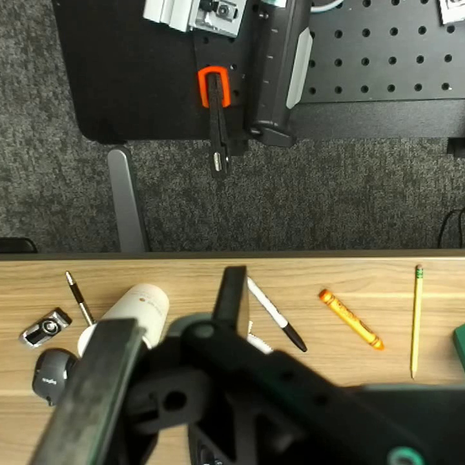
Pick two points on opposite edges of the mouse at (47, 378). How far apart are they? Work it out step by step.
Actual size: about 7.4 cm
Edge pixels: (40, 397), (61, 349)
Size in pixels = sqrt((61 - 40)^2 + (397 - 349)^2) = 52 px
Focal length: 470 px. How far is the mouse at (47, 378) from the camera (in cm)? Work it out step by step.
Depth = focal length * actual size / size in pixels = 470 * 7.4 / 52 = 66.9 cm
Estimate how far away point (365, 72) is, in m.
0.473
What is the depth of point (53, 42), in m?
1.210
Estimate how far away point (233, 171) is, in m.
1.322
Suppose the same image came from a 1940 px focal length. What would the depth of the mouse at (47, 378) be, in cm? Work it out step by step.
Depth = focal length * actual size / size in pixels = 1940 * 7.4 / 52 = 276.1 cm
